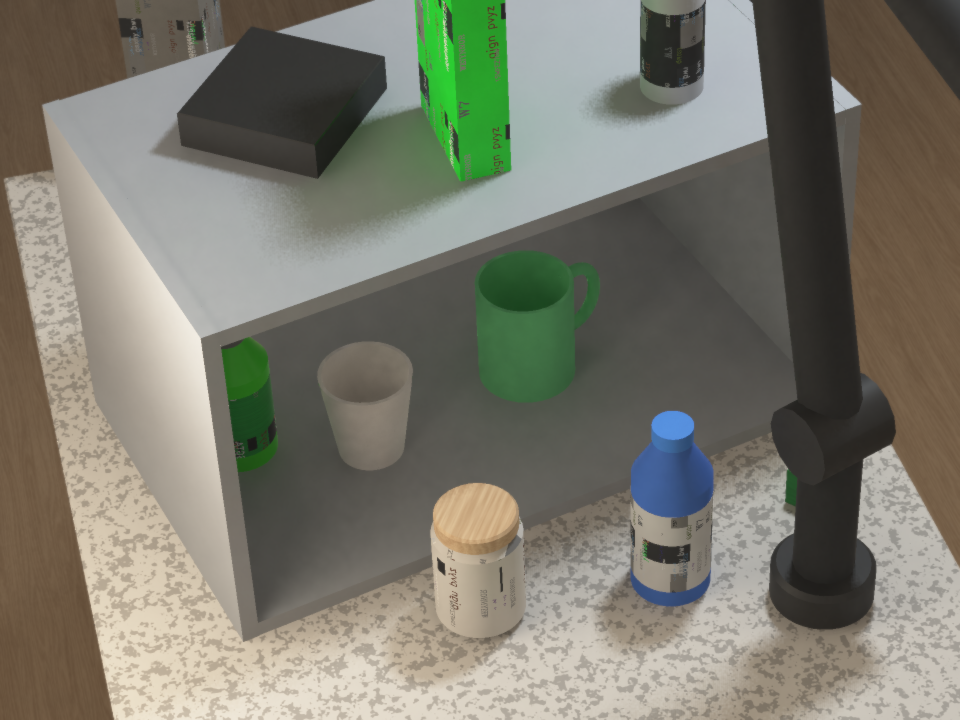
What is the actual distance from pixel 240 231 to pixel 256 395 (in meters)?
0.219

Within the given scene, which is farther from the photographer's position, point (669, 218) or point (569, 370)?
point (669, 218)

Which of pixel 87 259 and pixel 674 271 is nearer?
pixel 87 259

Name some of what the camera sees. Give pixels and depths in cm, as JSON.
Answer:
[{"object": "mug", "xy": [529, 323], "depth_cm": 205.8}, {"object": "box", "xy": [283, 102], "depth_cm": 189.7}]

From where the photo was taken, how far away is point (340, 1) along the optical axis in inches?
160.07

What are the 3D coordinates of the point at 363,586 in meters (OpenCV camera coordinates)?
(-0.086, 0.168, 1.977)

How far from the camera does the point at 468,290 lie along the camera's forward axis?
2.219 m

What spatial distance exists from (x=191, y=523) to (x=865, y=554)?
1.628 ft

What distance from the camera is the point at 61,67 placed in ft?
12.999

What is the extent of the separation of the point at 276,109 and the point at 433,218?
5.79 inches

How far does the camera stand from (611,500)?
2.046m

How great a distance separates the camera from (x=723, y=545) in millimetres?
2006

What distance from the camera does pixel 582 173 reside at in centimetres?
187.2

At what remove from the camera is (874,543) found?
2002 mm

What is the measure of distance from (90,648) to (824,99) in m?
1.617

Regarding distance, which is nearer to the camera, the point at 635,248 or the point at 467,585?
the point at 467,585

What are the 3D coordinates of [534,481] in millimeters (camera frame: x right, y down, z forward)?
(42, 93, 2046)

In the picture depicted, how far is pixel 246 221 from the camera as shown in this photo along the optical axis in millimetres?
1845
